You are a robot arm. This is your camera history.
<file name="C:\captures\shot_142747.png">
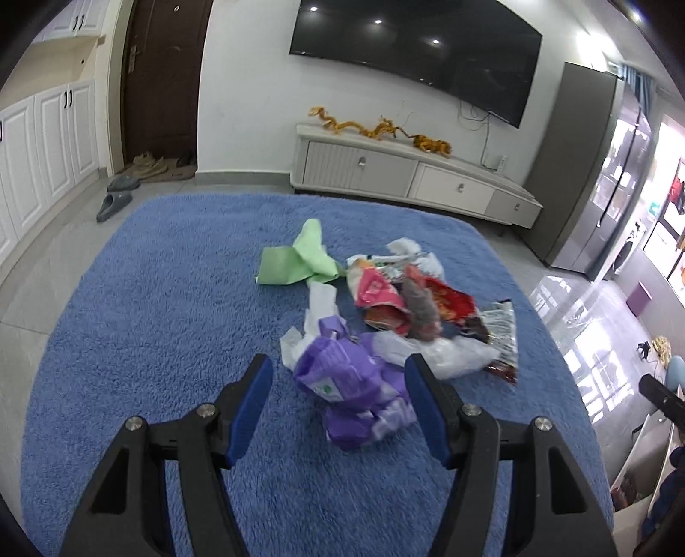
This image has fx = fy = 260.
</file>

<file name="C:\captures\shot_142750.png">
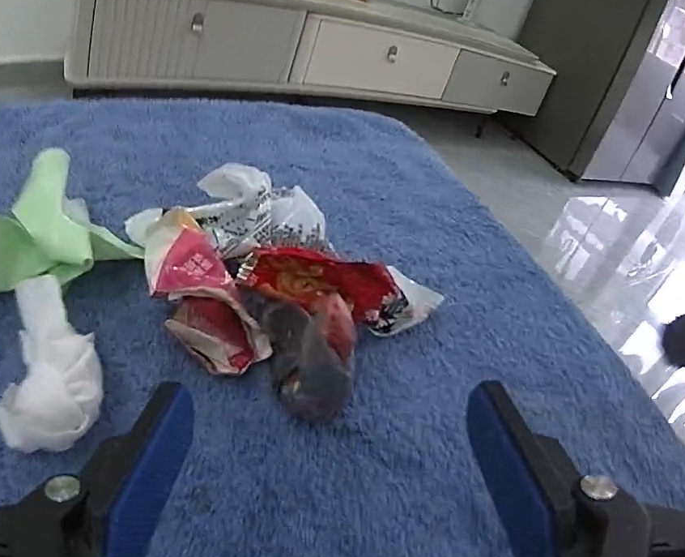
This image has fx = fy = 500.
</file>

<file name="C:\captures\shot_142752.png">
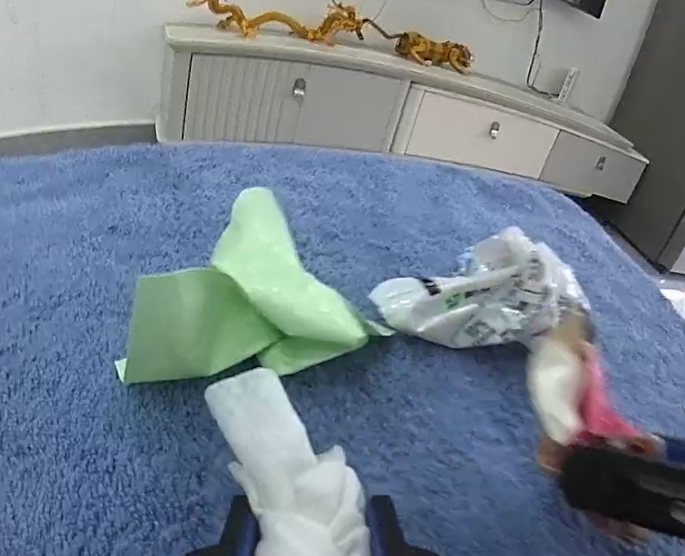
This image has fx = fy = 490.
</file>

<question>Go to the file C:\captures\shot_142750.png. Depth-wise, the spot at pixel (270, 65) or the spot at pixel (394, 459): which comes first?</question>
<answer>The spot at pixel (394, 459)</answer>
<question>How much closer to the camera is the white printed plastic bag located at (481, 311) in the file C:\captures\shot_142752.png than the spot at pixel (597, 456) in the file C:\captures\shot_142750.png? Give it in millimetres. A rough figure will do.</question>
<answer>40 millimeters</answer>
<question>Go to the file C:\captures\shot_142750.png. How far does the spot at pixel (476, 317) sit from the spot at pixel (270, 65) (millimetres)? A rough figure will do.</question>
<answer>1236 millimeters</answer>
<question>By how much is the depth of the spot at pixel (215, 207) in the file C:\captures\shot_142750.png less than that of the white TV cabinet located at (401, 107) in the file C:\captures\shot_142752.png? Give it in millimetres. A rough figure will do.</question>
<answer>1094 millimeters</answer>
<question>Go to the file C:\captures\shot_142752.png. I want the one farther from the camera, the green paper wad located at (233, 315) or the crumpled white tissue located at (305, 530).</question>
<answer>The green paper wad</answer>
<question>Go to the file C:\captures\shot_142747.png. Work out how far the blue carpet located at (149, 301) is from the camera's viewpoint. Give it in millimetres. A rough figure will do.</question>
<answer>199 millimeters</answer>
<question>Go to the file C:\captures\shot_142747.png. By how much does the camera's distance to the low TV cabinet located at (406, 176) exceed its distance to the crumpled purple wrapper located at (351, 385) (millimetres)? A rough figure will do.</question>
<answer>1167 millimeters</answer>
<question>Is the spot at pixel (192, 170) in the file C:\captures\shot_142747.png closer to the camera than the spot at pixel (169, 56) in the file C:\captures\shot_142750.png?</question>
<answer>No</answer>
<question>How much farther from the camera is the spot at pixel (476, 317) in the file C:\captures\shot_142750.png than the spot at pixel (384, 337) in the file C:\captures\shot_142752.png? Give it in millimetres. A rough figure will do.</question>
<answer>89 millimeters</answer>
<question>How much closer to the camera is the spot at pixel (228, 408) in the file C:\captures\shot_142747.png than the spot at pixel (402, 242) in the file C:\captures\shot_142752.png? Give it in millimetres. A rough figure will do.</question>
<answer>183 millimeters</answer>
